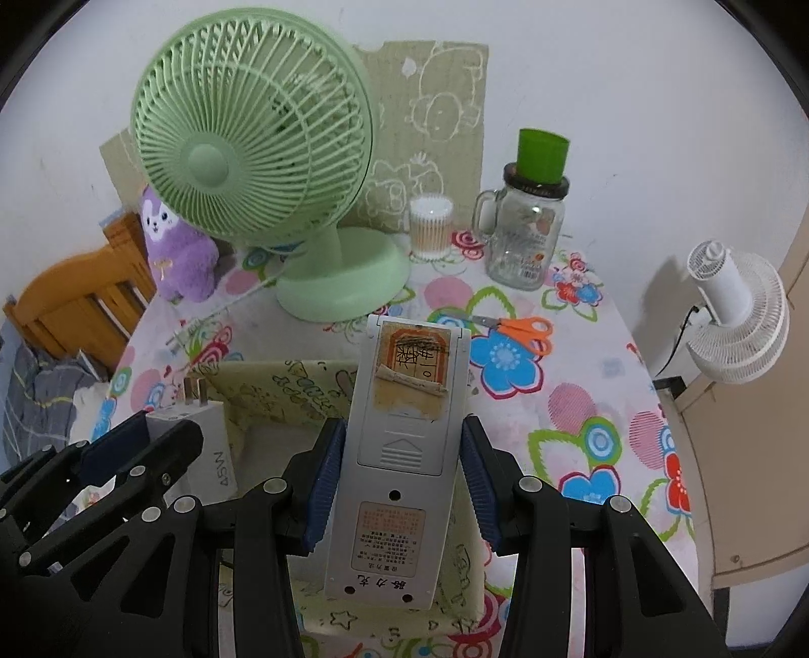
<question>Which object has the greater depth, the cotton swabs at (431, 228) or the remote at (400, 456)?</question>
<answer>the cotton swabs</answer>
<question>Would you mind estimating how wide the cotton swabs at (431, 228) is? Roughly is fine.</question>
<answer>5 cm</answer>
